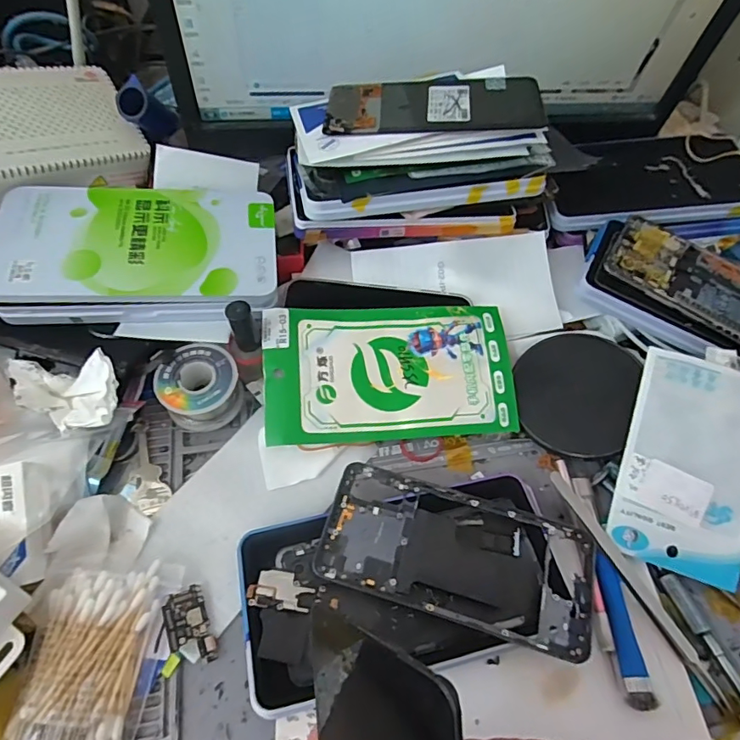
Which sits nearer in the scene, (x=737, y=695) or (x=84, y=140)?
(x=737, y=695)

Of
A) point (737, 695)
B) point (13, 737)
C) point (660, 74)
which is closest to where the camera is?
point (13, 737)

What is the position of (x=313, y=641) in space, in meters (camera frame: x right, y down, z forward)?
(-0.031, 0.151, 0.276)

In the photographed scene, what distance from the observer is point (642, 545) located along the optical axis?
30.9 cm

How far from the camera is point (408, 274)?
0.399 meters

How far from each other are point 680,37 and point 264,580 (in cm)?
51.4

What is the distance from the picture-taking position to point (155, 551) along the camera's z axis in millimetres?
305

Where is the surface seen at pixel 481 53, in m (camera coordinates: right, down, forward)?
(0.088, -0.248, 0.390)

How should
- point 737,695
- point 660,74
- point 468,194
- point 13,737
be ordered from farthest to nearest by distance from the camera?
1. point 660,74
2. point 468,194
3. point 737,695
4. point 13,737

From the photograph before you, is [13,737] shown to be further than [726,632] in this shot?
No

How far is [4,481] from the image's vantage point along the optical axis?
286 millimetres

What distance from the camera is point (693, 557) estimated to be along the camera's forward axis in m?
0.307

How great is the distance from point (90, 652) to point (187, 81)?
391mm

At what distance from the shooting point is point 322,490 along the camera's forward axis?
333 millimetres

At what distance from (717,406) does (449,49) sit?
326 millimetres

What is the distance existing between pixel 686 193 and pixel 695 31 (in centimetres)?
12.5

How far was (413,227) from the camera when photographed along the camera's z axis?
393mm

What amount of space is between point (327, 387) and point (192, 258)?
13.3 cm

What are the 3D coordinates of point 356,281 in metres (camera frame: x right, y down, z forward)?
(-0.011, -0.072, 0.401)

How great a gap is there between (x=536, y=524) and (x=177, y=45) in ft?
1.356

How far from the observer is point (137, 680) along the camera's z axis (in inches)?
10.79

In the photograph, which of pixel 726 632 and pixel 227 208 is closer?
pixel 726 632

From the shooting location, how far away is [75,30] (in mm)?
401
